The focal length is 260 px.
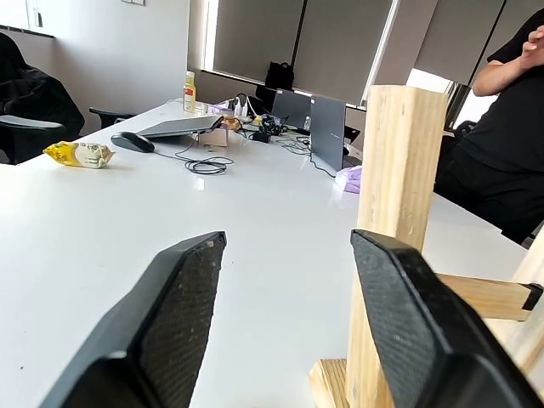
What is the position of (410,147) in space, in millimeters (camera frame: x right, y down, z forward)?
(55, -31, 110)

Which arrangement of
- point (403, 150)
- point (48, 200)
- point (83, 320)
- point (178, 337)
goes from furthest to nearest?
point (48, 200), point (83, 320), point (403, 150), point (178, 337)

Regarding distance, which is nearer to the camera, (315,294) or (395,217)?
(395,217)

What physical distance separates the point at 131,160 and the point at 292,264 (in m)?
0.459

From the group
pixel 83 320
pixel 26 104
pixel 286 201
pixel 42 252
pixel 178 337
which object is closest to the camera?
pixel 178 337

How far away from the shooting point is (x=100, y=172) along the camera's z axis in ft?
1.592

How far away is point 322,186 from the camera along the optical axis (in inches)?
27.13

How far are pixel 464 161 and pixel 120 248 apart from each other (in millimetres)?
1155

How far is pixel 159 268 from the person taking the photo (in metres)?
0.068

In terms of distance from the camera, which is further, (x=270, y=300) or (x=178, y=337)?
(x=270, y=300)

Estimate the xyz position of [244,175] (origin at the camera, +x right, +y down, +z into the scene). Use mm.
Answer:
(-92, -114, 640)

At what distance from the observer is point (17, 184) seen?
15.39 inches

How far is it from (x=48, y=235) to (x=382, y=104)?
1.249ft

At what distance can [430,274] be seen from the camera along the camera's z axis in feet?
0.207

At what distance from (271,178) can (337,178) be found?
21.0 centimetres

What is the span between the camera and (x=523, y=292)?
5.69 inches

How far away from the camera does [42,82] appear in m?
1.134

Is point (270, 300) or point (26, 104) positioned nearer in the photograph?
point (270, 300)

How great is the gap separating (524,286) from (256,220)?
0.350 metres

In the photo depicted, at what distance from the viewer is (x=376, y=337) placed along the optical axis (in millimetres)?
79

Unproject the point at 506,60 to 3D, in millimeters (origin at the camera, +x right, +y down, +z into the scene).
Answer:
(803, -574, 907)

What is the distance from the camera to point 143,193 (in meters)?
0.449
